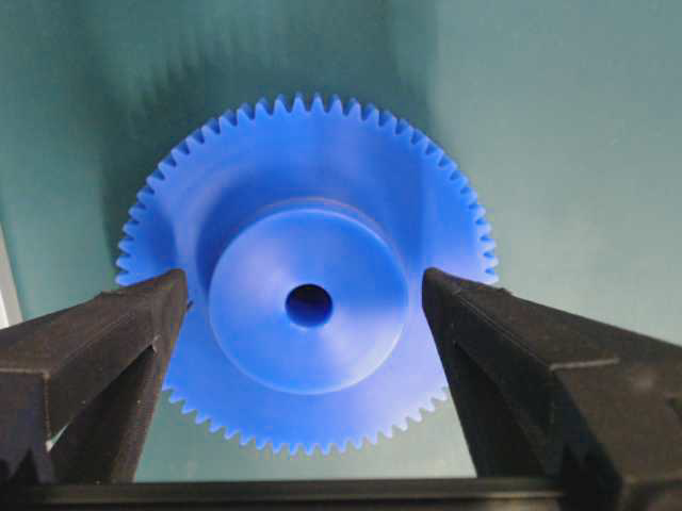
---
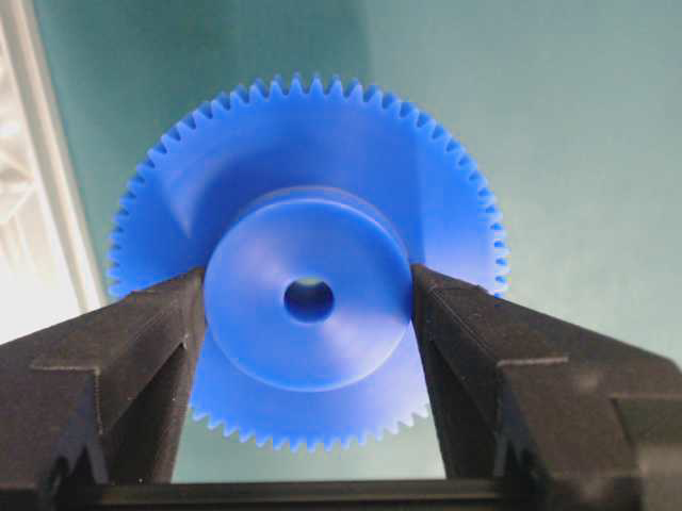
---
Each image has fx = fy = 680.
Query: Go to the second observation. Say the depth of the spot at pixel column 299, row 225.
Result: About 6 in.
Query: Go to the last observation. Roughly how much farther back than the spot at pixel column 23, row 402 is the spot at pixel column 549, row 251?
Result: About 7 in.
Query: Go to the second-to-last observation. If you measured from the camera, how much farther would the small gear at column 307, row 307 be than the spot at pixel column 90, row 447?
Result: About 2 in.
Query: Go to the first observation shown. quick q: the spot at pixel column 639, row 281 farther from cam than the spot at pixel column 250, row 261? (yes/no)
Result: Yes.
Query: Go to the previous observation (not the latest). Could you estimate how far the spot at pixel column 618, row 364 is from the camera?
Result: About 4 in.
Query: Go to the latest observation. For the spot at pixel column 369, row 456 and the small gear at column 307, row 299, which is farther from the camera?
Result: The spot at pixel column 369, row 456.
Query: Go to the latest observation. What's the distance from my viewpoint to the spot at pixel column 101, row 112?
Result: About 9 in.
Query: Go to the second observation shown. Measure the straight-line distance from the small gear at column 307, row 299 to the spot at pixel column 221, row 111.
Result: About 2 in.
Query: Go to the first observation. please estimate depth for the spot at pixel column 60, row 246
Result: About 8 in.
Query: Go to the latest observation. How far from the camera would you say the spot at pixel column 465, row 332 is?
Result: About 5 in.
